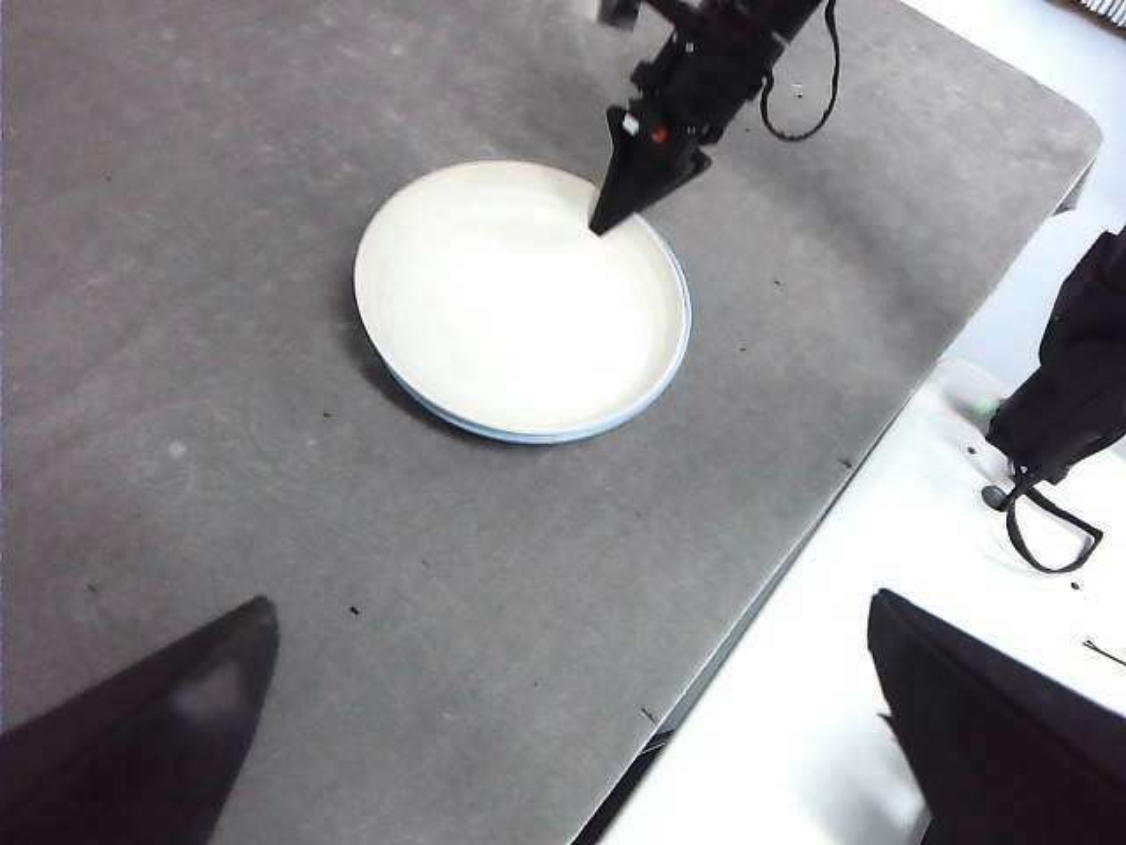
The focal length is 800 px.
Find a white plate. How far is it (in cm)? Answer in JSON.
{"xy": [537, 330], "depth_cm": 52.5}
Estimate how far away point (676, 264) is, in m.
0.563
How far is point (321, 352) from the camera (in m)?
0.494
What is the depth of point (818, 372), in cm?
57.0
